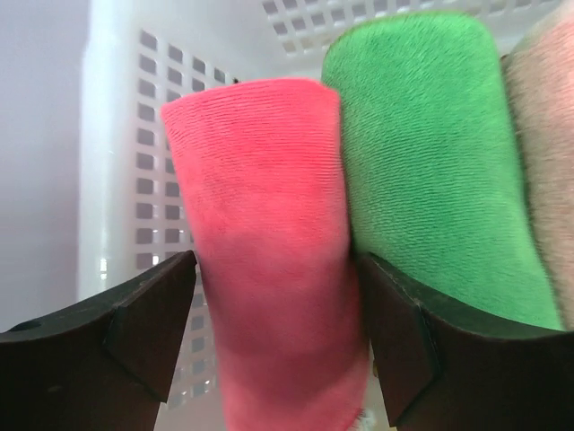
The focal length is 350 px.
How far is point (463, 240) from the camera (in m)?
0.119
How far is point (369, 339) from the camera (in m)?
0.149
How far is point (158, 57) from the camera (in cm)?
14.5
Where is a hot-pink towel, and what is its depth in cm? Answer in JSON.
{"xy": [256, 148], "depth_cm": 11.7}
